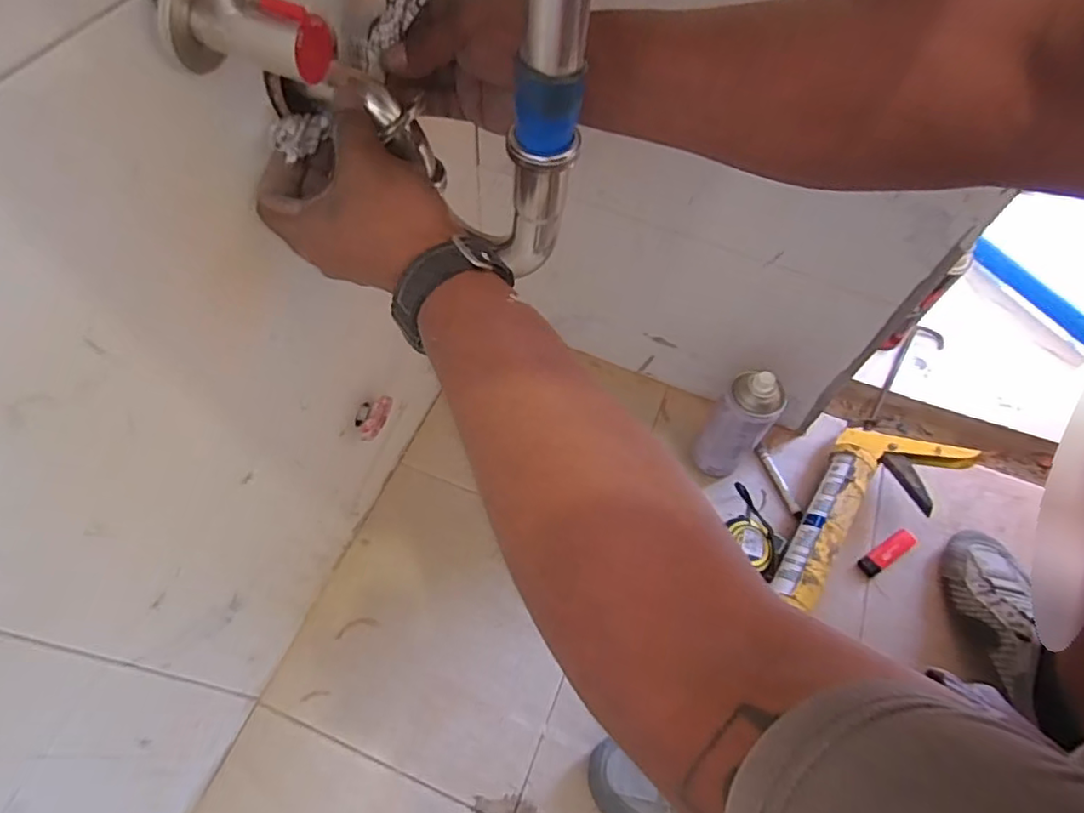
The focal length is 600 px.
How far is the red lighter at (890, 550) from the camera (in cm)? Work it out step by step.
Endpoints: (861, 572), (911, 533)
True size ~ 7.8 cm
Size in the image = sqrt((911 - 861)**2 + (572 - 533)**2) = 63 px
Depth = focal length * true size / size in the image = 600 * 7.8 / 63 = 74.3 cm
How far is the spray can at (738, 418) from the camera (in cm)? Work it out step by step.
Endpoints: (773, 372), (702, 473)
True size ~ 14.6 cm
Size in the image = sqrt((773 - 702)**2 + (473 - 372)**2) = 123 px
Depth = focal length * true size / size in the image = 600 * 14.6 / 123 = 71.2 cm
